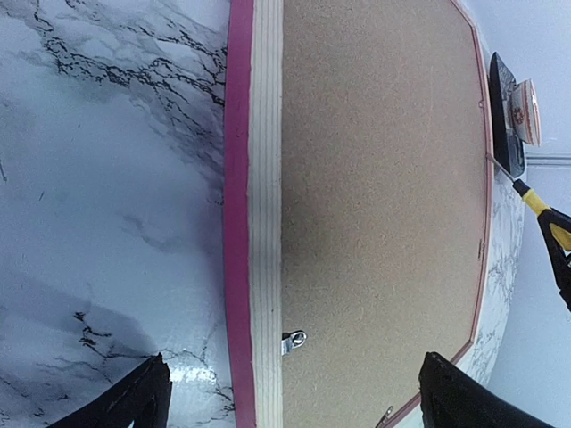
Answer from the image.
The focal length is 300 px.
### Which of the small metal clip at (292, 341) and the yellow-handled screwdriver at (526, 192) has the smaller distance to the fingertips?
The small metal clip

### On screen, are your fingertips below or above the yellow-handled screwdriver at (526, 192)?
Below

